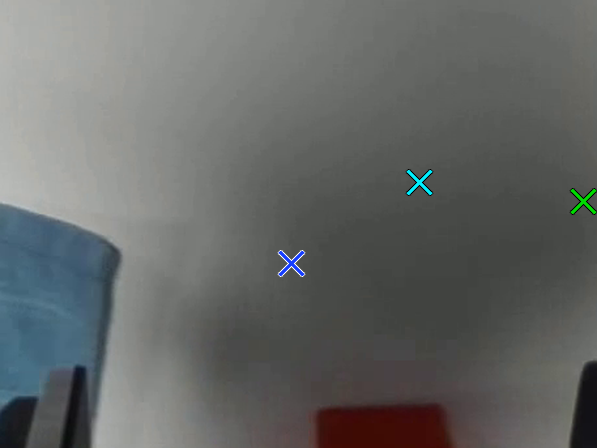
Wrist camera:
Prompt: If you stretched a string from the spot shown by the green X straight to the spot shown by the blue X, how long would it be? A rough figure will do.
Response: I'd say 10 centimetres.

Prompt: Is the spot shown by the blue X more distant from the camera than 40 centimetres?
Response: nope

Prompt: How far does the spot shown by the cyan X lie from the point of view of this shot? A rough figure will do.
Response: It's about 32 centimetres away.

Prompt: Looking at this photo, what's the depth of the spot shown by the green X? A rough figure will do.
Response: Close to 33 centimetres.

